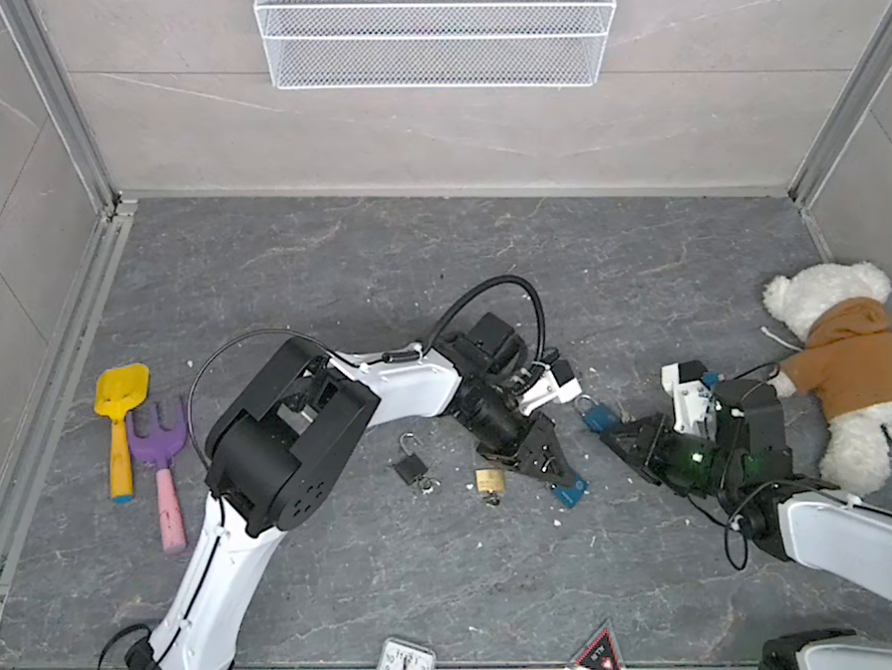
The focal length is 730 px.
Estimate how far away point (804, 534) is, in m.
0.62
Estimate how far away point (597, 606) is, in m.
0.82
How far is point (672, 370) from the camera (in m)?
0.87
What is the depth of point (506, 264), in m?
1.15
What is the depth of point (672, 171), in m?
1.24
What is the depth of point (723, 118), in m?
1.16
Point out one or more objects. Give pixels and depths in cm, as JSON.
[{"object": "white teddy bear brown hoodie", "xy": [865, 377], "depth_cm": 94.7}, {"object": "black padlock with key", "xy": [412, 470], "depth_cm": 91.7}]
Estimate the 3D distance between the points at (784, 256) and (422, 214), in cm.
57.9
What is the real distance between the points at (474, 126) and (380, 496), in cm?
58.4
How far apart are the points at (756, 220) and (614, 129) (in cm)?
28.8
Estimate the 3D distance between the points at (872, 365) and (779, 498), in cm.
40.9
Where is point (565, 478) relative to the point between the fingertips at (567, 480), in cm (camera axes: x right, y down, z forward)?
-0.5, -0.6, -1.1
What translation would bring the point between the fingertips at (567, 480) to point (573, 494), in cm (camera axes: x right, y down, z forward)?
0.6, 1.5, -0.7
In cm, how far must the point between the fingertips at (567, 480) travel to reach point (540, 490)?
4.2
